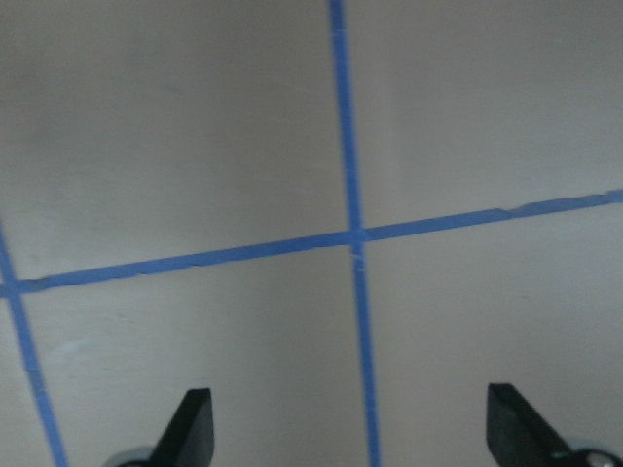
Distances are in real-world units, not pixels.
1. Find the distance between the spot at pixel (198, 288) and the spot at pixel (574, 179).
about 28.8 centimetres
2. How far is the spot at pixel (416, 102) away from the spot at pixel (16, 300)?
about 31.1 centimetres
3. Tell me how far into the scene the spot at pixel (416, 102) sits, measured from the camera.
about 31.0 centimetres
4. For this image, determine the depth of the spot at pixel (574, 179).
about 33.4 centimetres
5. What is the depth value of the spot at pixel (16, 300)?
about 31.7 centimetres
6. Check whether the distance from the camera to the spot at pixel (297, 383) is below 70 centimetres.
yes
